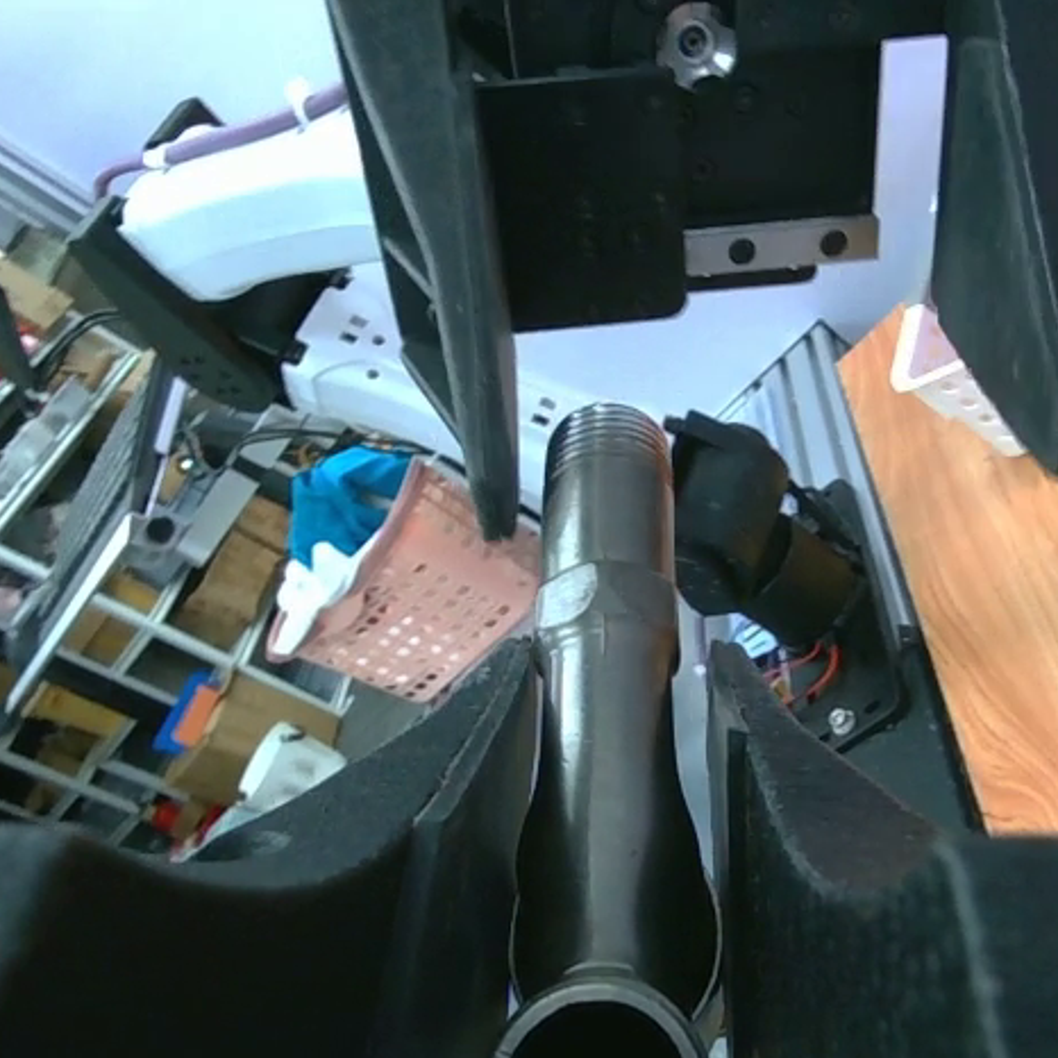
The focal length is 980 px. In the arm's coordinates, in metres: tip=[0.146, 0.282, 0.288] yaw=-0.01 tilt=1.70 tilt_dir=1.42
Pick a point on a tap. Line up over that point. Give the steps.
Tap: at (616, 611)
Spot straight below the gripper: right of the picture
Offset right in the picture: about 0.016 m (measured in the arm's xy plane; from this camera angle, the point appears left of the landing spot)
Offset up in the picture: about -0.014 m
Picture right, in the arm's axes = (cos(yaw), sin(yaw)) = (cos(-0.01), sin(-0.01)) = (1.000, -0.010)
Picture up, in the arm's axes = (-sin(yaw), cos(yaw)) = (0.010, 1.000)
Move = offset right * picture right + offset up * picture up = 0.016 * (1.000, -0.010) + (-0.014) * (0.010, 1.000) = (0.016, -0.014) m
Target = tip + move = (0.146, 0.282) + (0.016, -0.014) = (0.162, 0.268) m
Length of the move = sqrt(0.016^2 + (-0.014)^2) = 0.021 m
Already lined up (within 0.02 m)? 0.021 >= 0.02, so no
